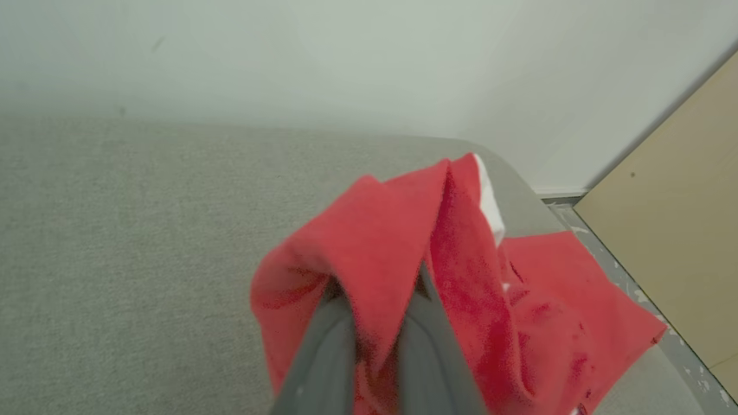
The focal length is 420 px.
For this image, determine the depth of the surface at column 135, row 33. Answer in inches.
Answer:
14.0 inches
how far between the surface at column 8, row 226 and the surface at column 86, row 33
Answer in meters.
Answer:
0.196 meters
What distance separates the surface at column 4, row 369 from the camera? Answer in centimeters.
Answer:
17.4 centimeters
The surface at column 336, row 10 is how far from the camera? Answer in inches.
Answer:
16.7 inches
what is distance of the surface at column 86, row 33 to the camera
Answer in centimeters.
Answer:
33.9 centimeters
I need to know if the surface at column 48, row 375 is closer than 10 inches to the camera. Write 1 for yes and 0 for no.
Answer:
1
